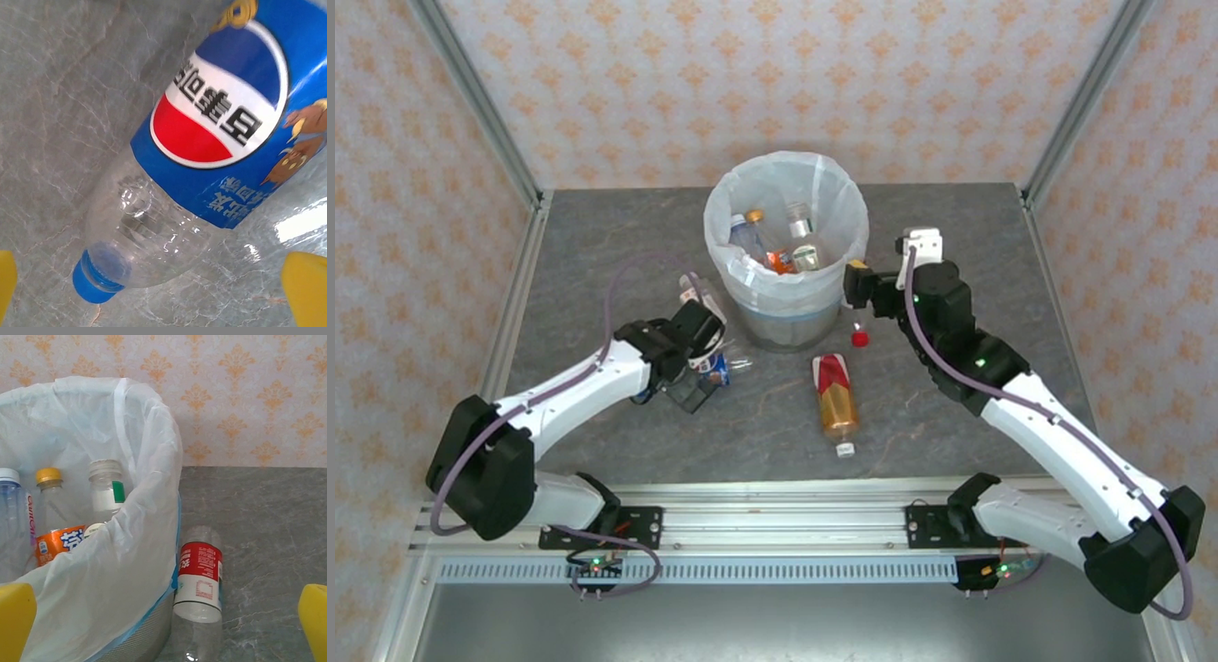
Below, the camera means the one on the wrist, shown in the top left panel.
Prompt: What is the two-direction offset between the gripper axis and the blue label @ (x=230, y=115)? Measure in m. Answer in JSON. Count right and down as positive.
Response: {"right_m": 0.027, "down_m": -0.047}

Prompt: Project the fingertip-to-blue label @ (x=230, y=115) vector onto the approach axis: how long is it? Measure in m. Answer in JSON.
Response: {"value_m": 0.019}

